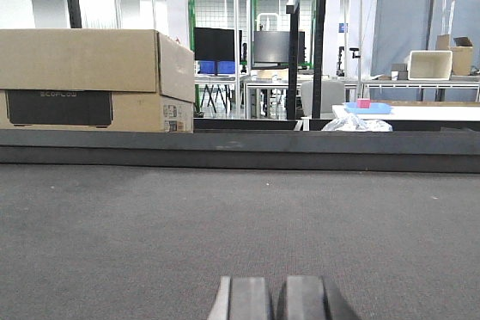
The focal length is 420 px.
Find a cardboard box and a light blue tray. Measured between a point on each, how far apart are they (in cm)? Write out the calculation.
Cardboard box: pixel (67, 77), depth ≈ 95.1 cm
Light blue tray: pixel (371, 109), depth ≈ 216.6 cm
Offset across the image ≈ 96.9 cm
Depth offset = 216.6 − 95.1 = 121.5 cm
Distance = √(offset across the image² + depth offset²) = √(96.9² + 121.5²) = 155.4 cm
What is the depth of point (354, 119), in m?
1.667
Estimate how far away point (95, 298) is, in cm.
42.4
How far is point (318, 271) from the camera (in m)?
0.483
